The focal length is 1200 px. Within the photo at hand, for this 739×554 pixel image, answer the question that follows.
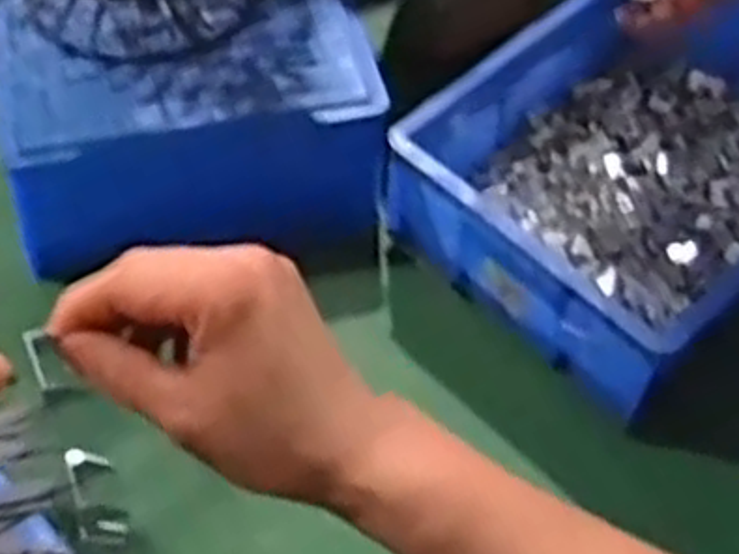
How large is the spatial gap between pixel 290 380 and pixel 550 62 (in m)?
0.814

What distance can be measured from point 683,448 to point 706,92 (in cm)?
36.0

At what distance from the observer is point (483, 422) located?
105.8 centimetres

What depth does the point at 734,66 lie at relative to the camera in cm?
117.0

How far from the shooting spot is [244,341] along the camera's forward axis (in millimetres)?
426

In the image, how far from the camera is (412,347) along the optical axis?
3.535 feet

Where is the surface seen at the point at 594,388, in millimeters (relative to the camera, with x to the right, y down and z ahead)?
(188, 92, 1035)

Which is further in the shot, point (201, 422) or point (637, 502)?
point (637, 502)

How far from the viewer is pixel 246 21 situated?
3.581 ft

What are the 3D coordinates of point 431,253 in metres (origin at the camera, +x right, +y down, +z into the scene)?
(0.056, -0.023, 1.113)

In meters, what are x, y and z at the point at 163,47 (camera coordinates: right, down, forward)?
(-0.184, -0.205, 1.052)

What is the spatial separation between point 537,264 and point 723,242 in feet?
0.739

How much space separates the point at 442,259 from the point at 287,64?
0.227m

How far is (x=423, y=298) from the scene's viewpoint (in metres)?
1.106

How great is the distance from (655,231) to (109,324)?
2.451 feet

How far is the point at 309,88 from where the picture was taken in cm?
105.6

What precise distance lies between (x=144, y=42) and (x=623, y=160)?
475 millimetres

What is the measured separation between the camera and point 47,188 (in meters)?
1.033

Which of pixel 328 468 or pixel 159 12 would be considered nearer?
pixel 328 468

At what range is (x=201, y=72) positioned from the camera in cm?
103.3
